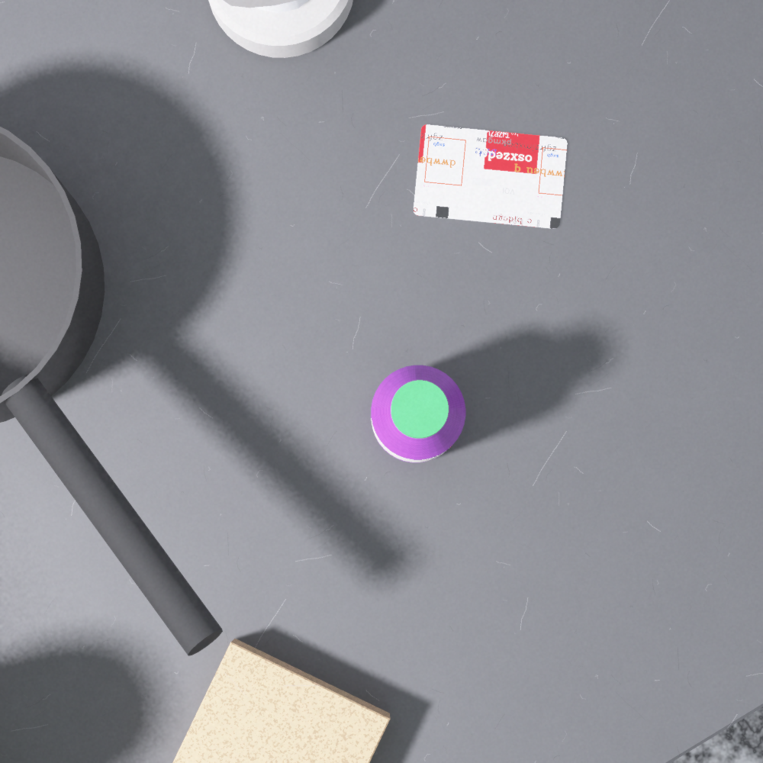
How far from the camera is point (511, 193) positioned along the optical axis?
1041mm

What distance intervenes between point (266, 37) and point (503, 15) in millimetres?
143

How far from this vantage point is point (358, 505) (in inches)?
40.50

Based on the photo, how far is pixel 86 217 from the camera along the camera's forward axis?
104.0cm

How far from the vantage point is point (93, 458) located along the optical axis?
0.932 m

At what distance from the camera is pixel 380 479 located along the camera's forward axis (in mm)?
1030

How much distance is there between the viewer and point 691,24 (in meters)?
1.049

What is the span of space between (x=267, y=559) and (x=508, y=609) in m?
0.142

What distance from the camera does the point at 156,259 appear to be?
1039mm

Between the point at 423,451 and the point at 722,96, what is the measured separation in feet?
0.943

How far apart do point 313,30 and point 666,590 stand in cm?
38.0

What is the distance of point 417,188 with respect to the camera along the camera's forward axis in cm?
104.1

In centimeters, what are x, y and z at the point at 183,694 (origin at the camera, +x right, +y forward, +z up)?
(-11.4, 102.1, -18.0)

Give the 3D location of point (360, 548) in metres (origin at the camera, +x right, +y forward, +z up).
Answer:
(-0.012, 1.027, -0.097)

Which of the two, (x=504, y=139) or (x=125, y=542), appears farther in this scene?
(x=504, y=139)

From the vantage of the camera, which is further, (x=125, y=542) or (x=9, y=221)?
(x=9, y=221)
